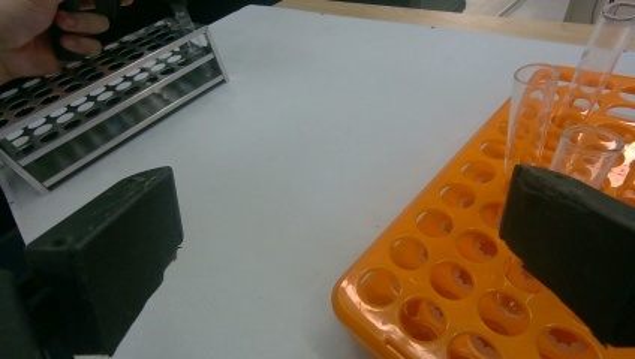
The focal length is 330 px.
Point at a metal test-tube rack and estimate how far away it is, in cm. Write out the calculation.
Position in the image: (153, 77)
Opposite edges: (83, 61), (129, 135)
Size in pixels = √((129 − 83)² + (135 − 61)²) = 87 px
Real size ≈ 9.9 cm
Depth = focal length × real size / size in pixels = 330 × 9.9 / 87 = 37.6 cm
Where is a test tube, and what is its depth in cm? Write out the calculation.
Position in the image: (611, 35)
Opposite edges: (582, 59), (612, 72)
Size in pixels = √((612 − 582)² + (72 − 59)²) = 33 px
Real size ≈ 1.6 cm
Depth = focal length × real size / size in pixels = 330 × 1.6 / 33 = 16.0 cm
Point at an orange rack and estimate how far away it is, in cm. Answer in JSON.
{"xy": [439, 298], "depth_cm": 13.7}
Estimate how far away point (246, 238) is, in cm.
24.2
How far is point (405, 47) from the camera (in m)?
0.41
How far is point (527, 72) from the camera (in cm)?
13.0
